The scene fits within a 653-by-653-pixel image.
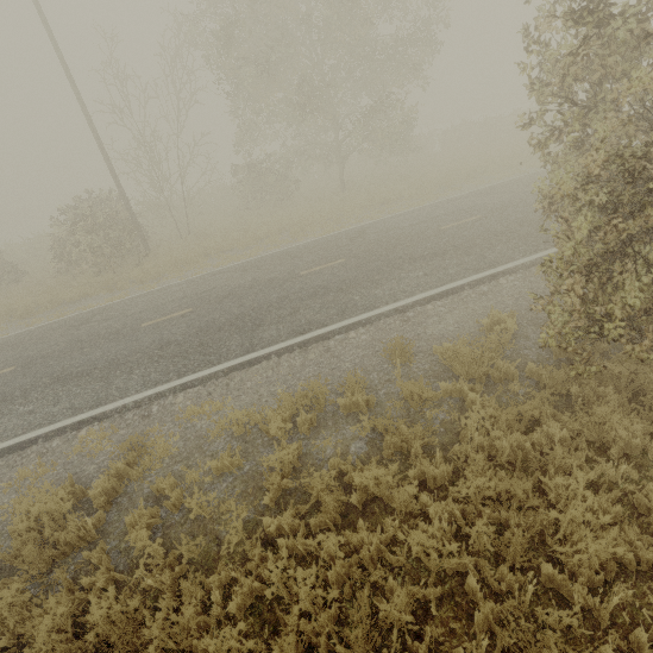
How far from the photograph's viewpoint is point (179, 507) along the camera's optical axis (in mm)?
5617

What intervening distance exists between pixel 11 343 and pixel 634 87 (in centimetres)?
1645

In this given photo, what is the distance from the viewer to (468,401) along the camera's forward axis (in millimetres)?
5966

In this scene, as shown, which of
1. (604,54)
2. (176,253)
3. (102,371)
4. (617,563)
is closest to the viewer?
(617,563)

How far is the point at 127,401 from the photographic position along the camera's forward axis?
811 cm

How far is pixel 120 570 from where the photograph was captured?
5098 mm

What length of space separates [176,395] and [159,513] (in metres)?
2.86

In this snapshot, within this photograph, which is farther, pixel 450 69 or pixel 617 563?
pixel 450 69

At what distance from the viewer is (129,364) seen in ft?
30.7

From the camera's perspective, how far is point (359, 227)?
15249 mm

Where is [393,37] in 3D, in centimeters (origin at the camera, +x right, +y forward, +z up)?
(308, 1737, 1337)

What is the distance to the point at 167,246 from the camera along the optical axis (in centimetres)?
1949

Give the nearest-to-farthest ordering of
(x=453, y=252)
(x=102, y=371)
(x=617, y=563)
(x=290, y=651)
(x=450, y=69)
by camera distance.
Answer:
(x=290, y=651) → (x=617, y=563) → (x=102, y=371) → (x=453, y=252) → (x=450, y=69)

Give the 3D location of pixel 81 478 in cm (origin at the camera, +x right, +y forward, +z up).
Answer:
(-424, 662, -263)

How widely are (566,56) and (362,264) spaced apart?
22.1 feet

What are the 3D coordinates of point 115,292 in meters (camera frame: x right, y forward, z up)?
(-8.70, 15.67, 1.44)

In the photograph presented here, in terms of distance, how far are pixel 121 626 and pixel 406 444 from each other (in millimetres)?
4009

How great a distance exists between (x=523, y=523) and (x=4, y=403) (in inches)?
430

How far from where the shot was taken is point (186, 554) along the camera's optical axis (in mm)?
4818

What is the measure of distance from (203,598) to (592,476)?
4.73m

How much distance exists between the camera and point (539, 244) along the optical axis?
403 inches

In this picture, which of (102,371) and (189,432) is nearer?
(189,432)
